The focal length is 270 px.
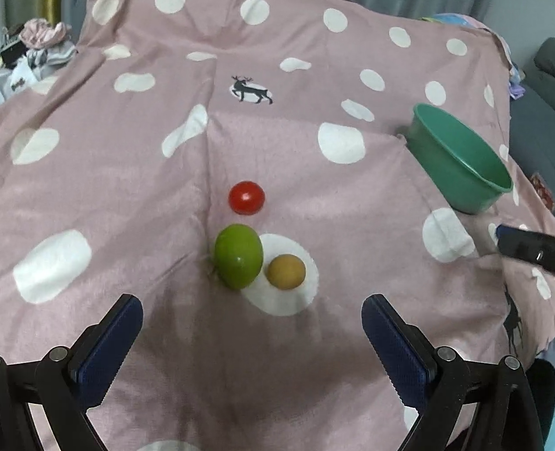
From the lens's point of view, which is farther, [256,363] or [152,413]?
[256,363]

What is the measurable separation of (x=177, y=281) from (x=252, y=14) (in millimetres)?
576

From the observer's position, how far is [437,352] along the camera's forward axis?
0.226 ft

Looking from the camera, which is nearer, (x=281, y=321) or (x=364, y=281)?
(x=281, y=321)

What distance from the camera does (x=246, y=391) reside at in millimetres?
137

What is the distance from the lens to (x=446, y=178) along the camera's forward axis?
302 millimetres

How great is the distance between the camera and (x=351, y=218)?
257mm

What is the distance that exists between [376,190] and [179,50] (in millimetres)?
474

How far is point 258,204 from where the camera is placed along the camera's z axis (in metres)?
0.222

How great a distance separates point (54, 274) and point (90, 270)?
3.1cm

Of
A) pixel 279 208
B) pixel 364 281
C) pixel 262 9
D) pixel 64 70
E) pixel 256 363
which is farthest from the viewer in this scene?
pixel 262 9

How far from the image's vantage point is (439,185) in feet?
1.038

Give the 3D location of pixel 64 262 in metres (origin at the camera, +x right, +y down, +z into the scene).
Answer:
(-0.152, 0.028, 0.150)

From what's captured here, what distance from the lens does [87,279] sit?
146 mm

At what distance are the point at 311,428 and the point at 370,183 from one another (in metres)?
0.249

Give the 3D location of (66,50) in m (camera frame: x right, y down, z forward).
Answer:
(-0.465, -0.397, 0.374)

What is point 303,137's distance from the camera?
11.76 inches

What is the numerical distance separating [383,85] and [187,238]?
608 mm

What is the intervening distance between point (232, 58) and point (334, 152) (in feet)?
1.137

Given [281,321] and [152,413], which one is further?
[281,321]

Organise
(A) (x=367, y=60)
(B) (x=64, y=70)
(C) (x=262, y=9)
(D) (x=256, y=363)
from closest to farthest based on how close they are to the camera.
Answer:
(D) (x=256, y=363) < (B) (x=64, y=70) < (C) (x=262, y=9) < (A) (x=367, y=60)

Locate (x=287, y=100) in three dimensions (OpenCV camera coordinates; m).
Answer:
(0.018, -0.195, 0.394)

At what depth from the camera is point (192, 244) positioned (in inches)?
6.44
